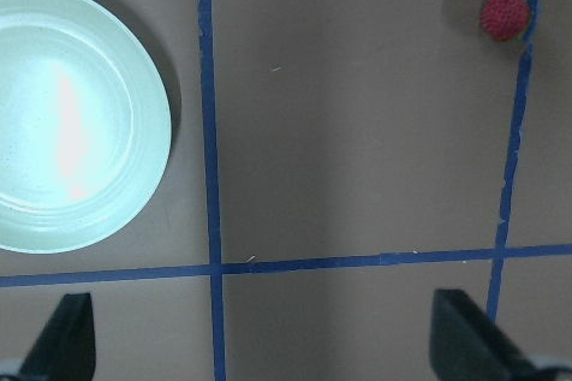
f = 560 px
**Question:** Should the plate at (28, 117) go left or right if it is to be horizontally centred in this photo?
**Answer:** Right.

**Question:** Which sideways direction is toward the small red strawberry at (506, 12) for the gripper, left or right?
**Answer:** Right.

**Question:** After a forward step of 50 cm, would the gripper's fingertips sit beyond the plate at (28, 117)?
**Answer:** Yes.

